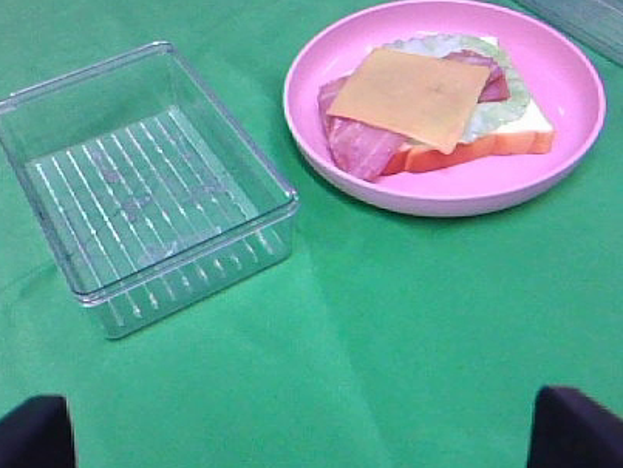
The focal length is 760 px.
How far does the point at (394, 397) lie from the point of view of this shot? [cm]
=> I'd say 39.7 centimeters.
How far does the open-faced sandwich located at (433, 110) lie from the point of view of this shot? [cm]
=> I'd say 50.1 centimeters.
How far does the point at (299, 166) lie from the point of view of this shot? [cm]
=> I'd say 51.4 centimeters.
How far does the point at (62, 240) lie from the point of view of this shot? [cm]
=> I'd say 48.0 centimeters.
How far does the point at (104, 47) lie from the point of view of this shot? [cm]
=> I'd say 61.9 centimeters.
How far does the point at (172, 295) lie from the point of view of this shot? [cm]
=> I'd say 42.8 centimeters.
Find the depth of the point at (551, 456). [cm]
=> Depth: 11.1 centimeters.
